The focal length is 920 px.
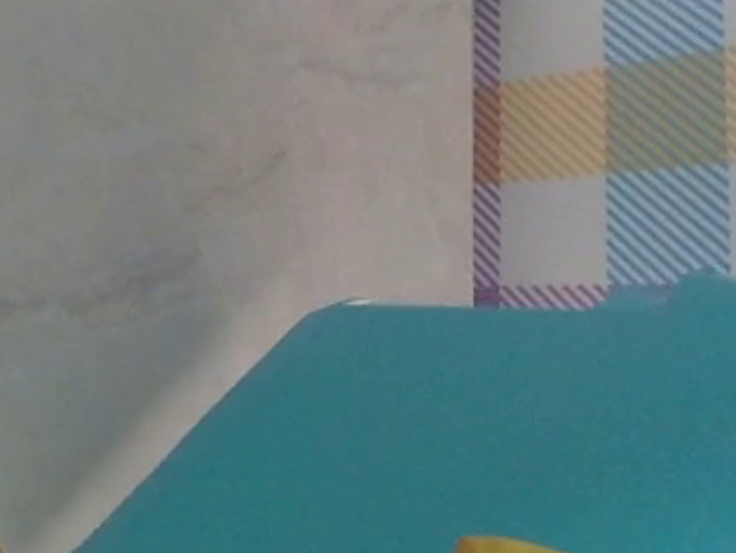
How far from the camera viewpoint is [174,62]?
45.2 centimetres

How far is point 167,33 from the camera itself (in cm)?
44.7

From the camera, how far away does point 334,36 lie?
57.3cm

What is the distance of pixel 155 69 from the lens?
0.44 metres

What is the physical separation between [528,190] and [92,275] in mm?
475

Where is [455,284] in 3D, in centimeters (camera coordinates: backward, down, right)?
(-70.6, 0.6, 6.3)

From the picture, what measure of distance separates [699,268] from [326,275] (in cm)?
31.4

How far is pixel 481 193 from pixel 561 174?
0.07 m

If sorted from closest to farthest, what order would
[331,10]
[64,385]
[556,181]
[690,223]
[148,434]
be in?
[64,385], [148,434], [331,10], [690,223], [556,181]

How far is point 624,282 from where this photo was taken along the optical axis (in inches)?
29.61

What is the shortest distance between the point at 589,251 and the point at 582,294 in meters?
0.03

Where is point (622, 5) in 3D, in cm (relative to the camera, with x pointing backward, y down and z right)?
(-76.8, -21.8, 20.1)

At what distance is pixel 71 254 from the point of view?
1.291ft

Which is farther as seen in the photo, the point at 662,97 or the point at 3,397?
the point at 662,97

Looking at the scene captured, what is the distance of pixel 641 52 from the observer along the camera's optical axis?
758 mm

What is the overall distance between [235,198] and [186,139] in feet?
0.15

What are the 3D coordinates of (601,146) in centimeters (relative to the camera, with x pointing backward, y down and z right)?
(-76.9, -10.5, 18.4)

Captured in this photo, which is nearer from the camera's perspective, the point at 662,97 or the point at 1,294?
the point at 1,294

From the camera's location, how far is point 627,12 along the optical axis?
2.511 ft

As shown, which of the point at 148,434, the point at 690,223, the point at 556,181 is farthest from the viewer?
the point at 556,181

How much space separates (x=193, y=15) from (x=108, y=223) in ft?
0.41

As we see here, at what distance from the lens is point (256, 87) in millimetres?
507

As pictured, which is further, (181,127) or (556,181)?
(556,181)
